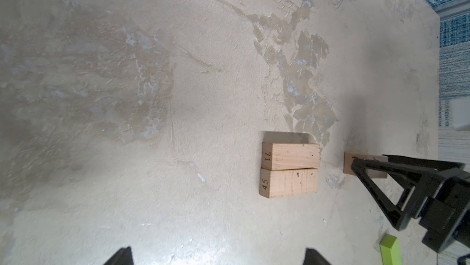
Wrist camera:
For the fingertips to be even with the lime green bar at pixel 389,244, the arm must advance 15.4 centimeters.
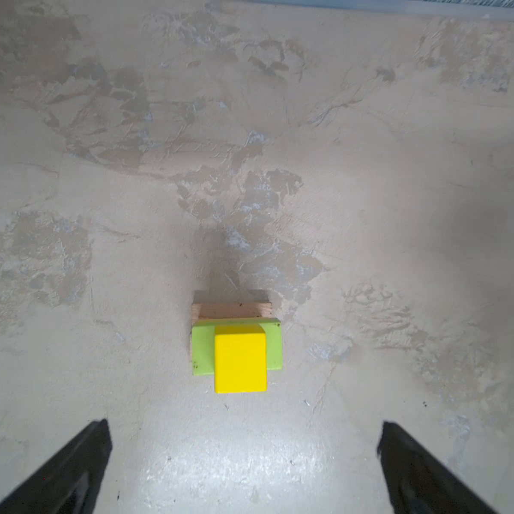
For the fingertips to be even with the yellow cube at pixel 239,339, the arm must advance 6.2 centimeters.
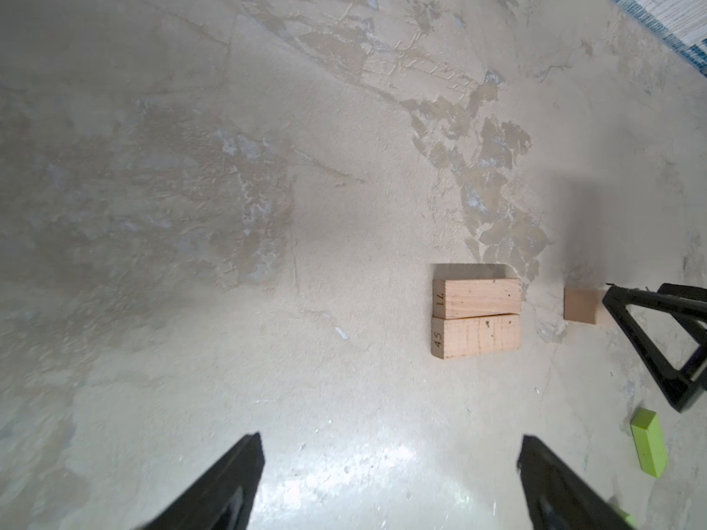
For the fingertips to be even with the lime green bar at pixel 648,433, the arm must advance 14.1 centimeters.
